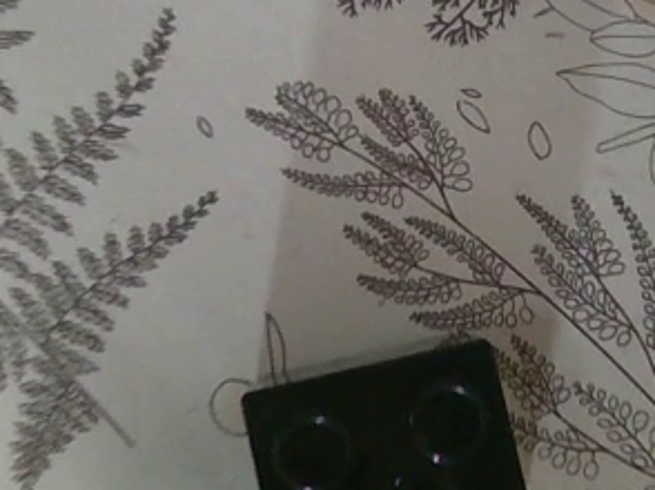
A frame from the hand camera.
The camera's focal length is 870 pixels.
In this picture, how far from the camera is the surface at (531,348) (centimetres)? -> 12.6
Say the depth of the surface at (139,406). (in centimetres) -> 12.5
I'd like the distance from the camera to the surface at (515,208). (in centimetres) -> 12.7
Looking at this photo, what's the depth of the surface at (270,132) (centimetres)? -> 12.7
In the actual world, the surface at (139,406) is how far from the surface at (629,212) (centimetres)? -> 7.6
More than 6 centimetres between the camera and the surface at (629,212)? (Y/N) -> Y
